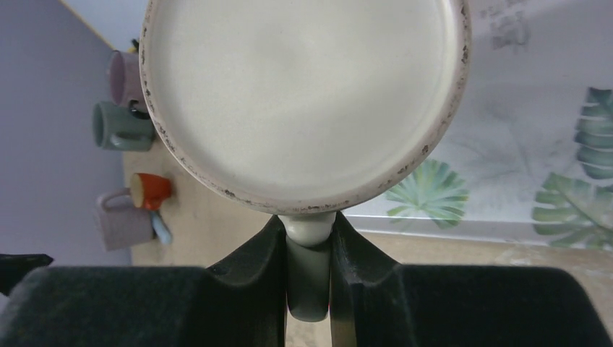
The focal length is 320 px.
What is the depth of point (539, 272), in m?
0.035
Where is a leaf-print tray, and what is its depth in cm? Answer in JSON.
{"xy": [512, 182], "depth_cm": 21.9}
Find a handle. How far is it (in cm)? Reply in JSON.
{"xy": [126, 144], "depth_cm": 57.3}
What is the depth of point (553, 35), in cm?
19.8
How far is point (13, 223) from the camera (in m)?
0.630
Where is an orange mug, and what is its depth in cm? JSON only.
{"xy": [149, 186], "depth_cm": 55.4}
